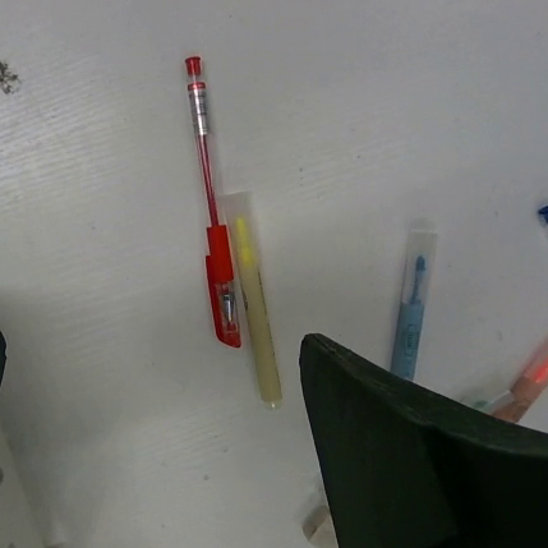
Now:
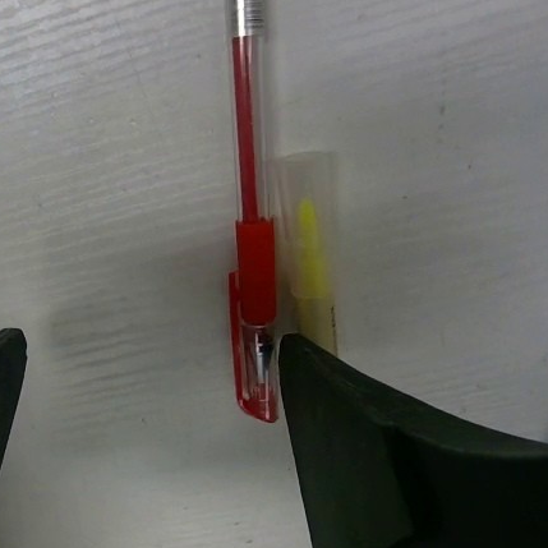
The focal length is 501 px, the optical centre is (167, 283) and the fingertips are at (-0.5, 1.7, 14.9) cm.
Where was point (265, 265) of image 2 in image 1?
[223, 249]
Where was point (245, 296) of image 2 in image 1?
[215, 269]
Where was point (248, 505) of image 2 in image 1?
[223, 419]
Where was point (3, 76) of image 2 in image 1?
[77, 158]
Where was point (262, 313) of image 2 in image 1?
[225, 276]
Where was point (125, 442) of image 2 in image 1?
[144, 379]
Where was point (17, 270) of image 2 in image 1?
[77, 268]
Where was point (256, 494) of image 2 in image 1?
[229, 409]
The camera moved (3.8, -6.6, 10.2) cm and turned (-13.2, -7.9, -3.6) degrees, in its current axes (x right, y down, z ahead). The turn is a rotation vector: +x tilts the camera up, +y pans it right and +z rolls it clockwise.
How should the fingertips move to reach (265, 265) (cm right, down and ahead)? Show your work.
Match in image 1: (223, 249)
Lens distortion: small
Corrected for the turn = (223, 249) rotated by (13.2, 7.9, 3.6) degrees = (305, 133)
Disparity in y = 133 - 265 = -132 px
Pixels from centre = 133 - 283 = -150 px
Depth = (focal length * move down - pixels from centre * move ahead) / disparity = (501 * (-6.6) - (-150) * 10.2) / (-132) = (-3306.6 - (-1530)) / (-132) = -1776.6 / (-132) = 13.5 cm
Right of the camera = (x - centre x) * depth / focal length = (265 - 167) * 13.5 / 501 = 2.6 cm
Down from the camera = (y - centre y) * depth / focal length = (265 - 283) * 13.5 / 501 = -0.5 cm
Offset = (right, down, depth) - fingertips = (2.6, -0.5, 13.5) - (-0.5, 1.7, 14.9) = (3.1, -2.2, -1.4) cm
Between the fingers? no
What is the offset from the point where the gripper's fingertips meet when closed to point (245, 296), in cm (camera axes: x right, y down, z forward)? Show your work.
Match in image 1: (215, 269)
Lens distortion: small
Corrected for the turn = (215, 269) rotated by (13.2, 7.9, 3.6) degrees = (294, 154)
Disparity in y = 154 - 296 = -142 px
Pixels from centre = 154 - 283 = -129 px
Depth = (focal length * move down - pixels from centre * move ahead) / disparity = (501 * (-6.6) - (-129) * 10.2) / (-142) = (-3306.6 - (-1315.8)) / (-142) = -1990.8 / (-142) = 14.0 cm
Right of the camera = (x - centre x) * depth / focal length = (245 - 167) * 14.0 / 501 = 2.2 cm
Down from the camera = (y - centre y) * depth / focal length = (296 - 283) * 14.0 / 501 = 0.4 cm
Offset = (right, down, depth) - fingertips = (2.2, 0.4, 14.0) - (-0.5, 1.7, 14.9) = (2.7, -1.3, -0.9) cm
Between the fingers? maybe
